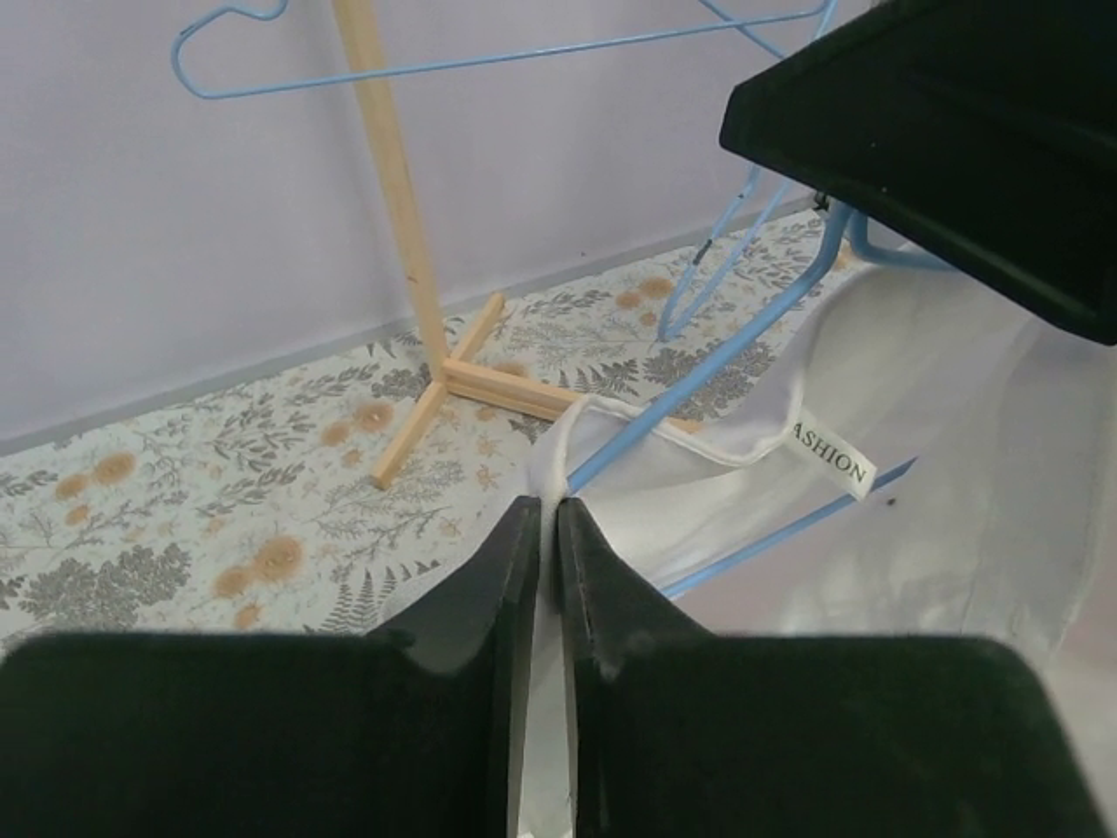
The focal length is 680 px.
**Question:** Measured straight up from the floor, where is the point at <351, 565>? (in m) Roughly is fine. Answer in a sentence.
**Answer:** Its height is 0.00 meters.

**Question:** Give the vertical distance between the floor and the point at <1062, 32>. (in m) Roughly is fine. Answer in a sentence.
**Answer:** It's 0.49 meters up.

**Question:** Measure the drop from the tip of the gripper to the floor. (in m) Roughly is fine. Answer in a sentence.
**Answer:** The tips are 0.41 meters up.

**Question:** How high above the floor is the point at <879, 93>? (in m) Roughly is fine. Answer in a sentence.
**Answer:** It's 0.48 meters up.

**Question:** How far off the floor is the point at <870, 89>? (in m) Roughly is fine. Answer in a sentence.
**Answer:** It's 0.48 meters up.

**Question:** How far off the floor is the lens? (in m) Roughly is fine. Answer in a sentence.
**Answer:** It's 0.53 meters up.

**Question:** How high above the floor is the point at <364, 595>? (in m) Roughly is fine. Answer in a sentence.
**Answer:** Its height is 0.00 meters.

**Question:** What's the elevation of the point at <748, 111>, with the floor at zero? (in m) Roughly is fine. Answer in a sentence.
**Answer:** Its height is 0.47 meters.

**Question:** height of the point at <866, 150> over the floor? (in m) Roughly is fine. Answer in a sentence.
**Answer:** It's 0.47 meters up.

